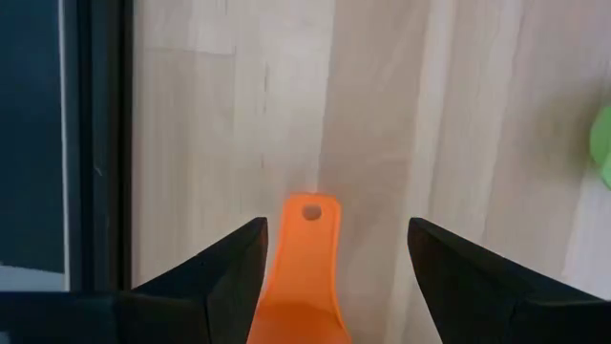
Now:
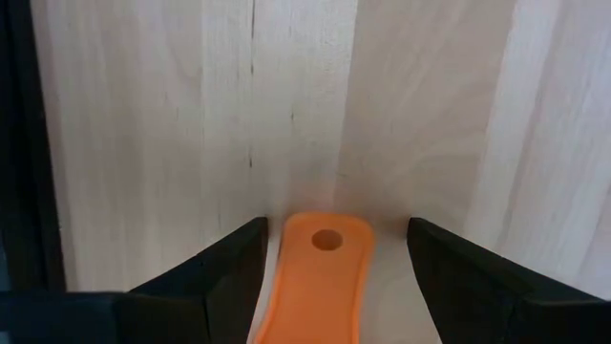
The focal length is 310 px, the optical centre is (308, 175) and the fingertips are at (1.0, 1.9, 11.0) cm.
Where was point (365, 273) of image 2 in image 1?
[337, 238]
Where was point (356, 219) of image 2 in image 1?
[331, 197]
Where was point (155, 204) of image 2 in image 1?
[199, 192]
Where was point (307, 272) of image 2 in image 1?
[300, 235]
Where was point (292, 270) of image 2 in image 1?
[289, 236]
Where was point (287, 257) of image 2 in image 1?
[285, 226]
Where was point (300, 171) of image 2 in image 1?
[294, 169]
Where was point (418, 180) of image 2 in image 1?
[370, 174]
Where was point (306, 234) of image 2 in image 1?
[298, 208]
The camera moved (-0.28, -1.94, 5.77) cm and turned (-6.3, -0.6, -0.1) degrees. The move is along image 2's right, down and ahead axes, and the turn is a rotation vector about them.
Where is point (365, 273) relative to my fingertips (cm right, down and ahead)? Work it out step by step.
Same point in image 1: (337, 238)
Lens distortion: small
With the camera's turn undone = (337, 238) rotated by (6.3, 0.6, 0.1) degrees = (340, 203)
Parallax in y = 203 − 273 = -70 px
Pixels from centre = 203 − 175 = 28 px
Depth = (focal length × move down − pixels from centre × move ahead) ÷ parallax = (310 × (-1.94) − 28 × 5.77) ÷ (-70) = (-601.4 − 161.56) ÷ (-70) = -762.96 ÷ (-70) = 10.9 cm
Right of the camera = (x − centre x) × depth ÷ focal length = (365 − 308) × 10.9 ÷ 310 = 2.0 cm
Down from the camera = (y − centre y) × depth ÷ focal length = (273 − 175) × 10.9 ÷ 310 = 3.4 cm
From the fingertips = (right, down, depth) − fingertips = (2.0, 3.4, 10.9) − (1.0, 1.9, 11.0) = (1.0, 1.5, -0.1) cm
Is that point where the fingertips would close? maybe
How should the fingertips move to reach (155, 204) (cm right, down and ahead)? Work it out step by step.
Same point in image 1: (199, 192)
Lens distortion: small
With the camera's turn undone = (199, 192) rotated by (6.3, 0.6, 0.1) degrees = (203, 158)
Parallax in x = 203 − 155 = 48 px
Pixels from centre = 203 − 308 = -105 px
Depth = (focal length × move right − pixels from centre × move ahead) ÷ parallax = (310 × (-0.28) − (-105) × 5.77) ÷ 48 = (-86.8 − (-605.85)) ÷ 48 = 519.05 ÷ 48 = 10.8 cm
Right of the camera = (x − centre x) × depth ÷ focal length = (155 − 308) × 10.8 ÷ 310 = -5.3 cm
Down from the camera = (y − centre y) × depth ÷ focal length = (204 − 175) × 10.8 ÷ 310 = 1.0 cm
From the fingertips = (right, down, depth) − fingertips = (-5.3, 1.0, 10.8) − (1.0, 1.9, 11.0) = (-6.3, -0.9, -0.2) cm
Is that point where the fingertips would close? no
